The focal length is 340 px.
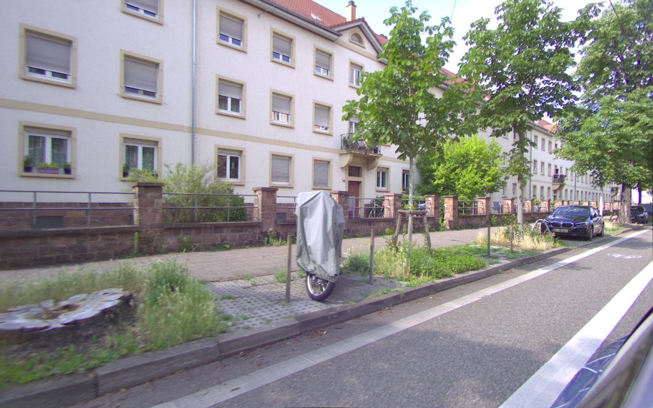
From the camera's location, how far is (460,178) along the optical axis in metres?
23.0

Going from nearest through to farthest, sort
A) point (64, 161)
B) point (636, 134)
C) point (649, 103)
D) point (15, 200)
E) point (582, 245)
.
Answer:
point (15, 200), point (64, 161), point (582, 245), point (636, 134), point (649, 103)

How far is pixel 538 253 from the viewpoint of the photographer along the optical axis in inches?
372

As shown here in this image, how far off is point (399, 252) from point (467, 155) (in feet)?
57.4

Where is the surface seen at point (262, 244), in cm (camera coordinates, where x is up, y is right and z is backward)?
(-120, -165, -938)

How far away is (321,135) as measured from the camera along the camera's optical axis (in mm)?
18698

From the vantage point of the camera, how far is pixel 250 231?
9260mm

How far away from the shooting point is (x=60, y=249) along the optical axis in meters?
6.55

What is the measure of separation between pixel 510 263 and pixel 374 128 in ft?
14.9

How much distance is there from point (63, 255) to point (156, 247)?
65.8 inches

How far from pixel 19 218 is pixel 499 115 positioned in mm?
15801

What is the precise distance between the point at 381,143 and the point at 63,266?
708 centimetres

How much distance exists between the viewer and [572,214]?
14.6 metres

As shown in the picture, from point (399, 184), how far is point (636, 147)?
1354 cm

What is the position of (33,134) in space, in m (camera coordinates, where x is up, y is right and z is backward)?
(2.05, -9.39, -11.00)

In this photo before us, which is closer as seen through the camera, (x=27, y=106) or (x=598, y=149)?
(x=27, y=106)

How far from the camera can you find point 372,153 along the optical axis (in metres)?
20.0

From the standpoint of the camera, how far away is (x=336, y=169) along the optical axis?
19445mm

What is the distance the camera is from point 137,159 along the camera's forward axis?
12.9 metres

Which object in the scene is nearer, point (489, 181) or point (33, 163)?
point (33, 163)

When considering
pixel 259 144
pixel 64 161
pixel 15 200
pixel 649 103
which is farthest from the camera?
pixel 649 103

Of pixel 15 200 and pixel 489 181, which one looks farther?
pixel 489 181

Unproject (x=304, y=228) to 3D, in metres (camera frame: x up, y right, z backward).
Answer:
(-0.41, -0.26, -5.05)
